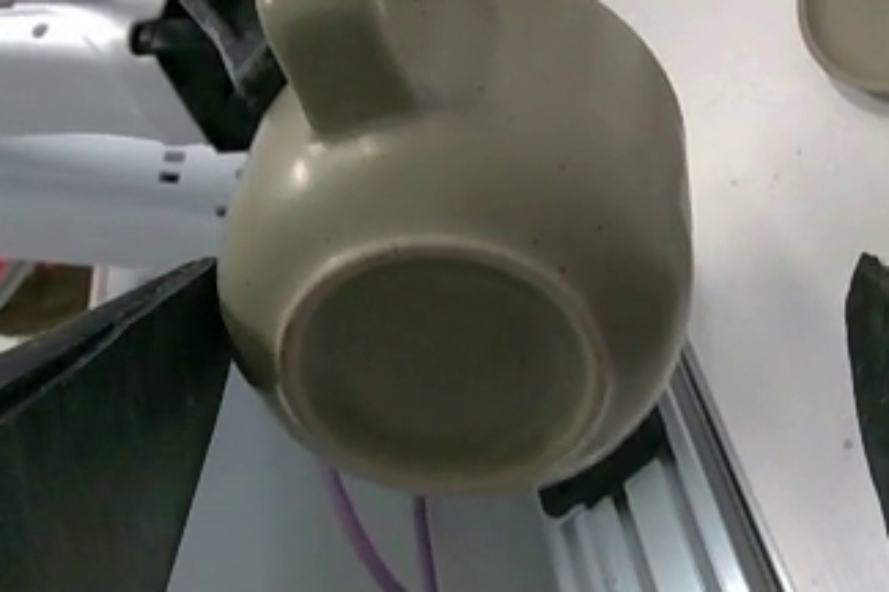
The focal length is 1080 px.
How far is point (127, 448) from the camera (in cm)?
11.5
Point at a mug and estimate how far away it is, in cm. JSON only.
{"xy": [456, 228], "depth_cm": 11.9}
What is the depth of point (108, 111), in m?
0.367
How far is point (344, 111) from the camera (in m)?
0.123
